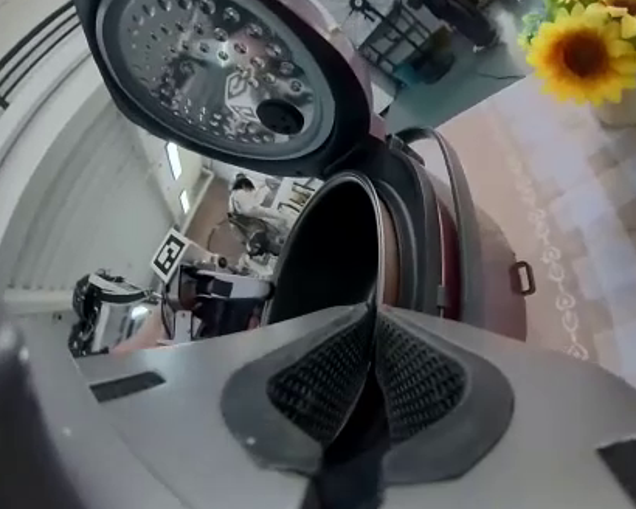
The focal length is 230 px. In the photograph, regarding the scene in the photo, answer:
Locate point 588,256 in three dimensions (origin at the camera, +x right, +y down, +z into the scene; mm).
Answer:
(240, 20, 130)

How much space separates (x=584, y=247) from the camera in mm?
135

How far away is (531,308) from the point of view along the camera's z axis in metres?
0.18

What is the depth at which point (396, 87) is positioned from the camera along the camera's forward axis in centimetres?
229.7

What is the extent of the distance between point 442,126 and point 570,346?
42.4 centimetres

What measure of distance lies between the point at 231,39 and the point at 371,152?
14.4cm

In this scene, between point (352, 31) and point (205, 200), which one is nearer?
point (352, 31)

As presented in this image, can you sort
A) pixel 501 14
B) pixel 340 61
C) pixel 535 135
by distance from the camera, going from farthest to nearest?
1. pixel 501 14
2. pixel 535 135
3. pixel 340 61

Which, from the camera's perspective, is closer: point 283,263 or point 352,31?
point 283,263

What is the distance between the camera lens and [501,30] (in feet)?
3.05

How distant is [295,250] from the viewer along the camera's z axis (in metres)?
0.31

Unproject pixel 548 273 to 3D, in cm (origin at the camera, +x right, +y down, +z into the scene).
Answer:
(22.0, 3.4, 16.6)

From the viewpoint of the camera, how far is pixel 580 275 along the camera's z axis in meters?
0.14

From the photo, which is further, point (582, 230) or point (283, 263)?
point (283, 263)

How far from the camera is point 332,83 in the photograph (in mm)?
128

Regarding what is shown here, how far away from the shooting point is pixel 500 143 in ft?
0.79

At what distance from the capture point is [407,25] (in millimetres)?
1678

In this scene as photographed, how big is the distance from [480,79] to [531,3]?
89.9 cm

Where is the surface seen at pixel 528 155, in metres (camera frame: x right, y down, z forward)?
(0.260, -0.112, 0.200)

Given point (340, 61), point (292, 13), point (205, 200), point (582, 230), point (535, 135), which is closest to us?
point (292, 13)

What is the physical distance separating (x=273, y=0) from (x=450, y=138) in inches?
15.27

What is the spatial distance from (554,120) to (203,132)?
0.45 metres

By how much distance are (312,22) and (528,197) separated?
28.0 centimetres
